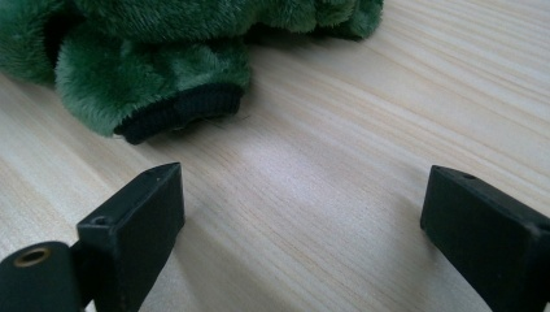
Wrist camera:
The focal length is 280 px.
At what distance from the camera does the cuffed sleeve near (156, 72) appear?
3.9 inches
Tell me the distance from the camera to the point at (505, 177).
4.3 inches
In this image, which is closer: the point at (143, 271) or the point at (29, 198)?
the point at (143, 271)
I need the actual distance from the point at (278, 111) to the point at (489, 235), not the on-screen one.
3.4 inches
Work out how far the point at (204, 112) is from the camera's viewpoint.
3.9 inches
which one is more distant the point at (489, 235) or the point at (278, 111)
the point at (278, 111)
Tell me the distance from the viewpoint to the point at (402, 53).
5.6 inches
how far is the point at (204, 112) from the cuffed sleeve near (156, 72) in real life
0.8 inches
